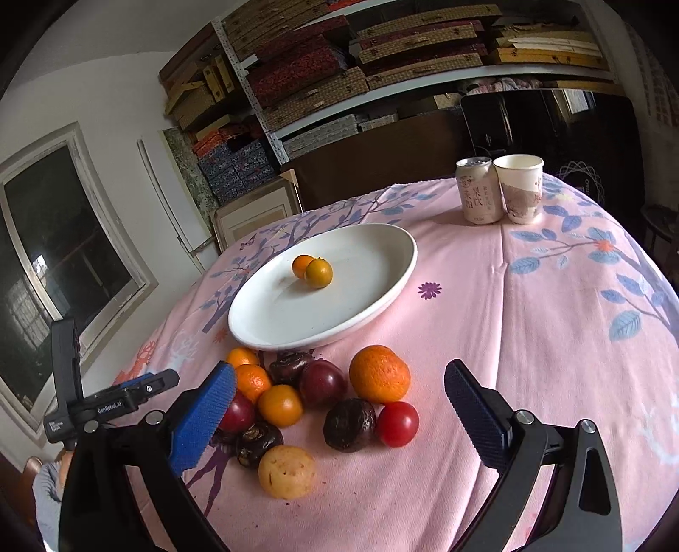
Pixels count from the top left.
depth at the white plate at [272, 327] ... 0.314 m.
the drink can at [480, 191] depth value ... 0.300 m.
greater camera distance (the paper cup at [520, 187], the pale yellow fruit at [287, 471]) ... The paper cup.
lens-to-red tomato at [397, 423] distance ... 0.148 m.
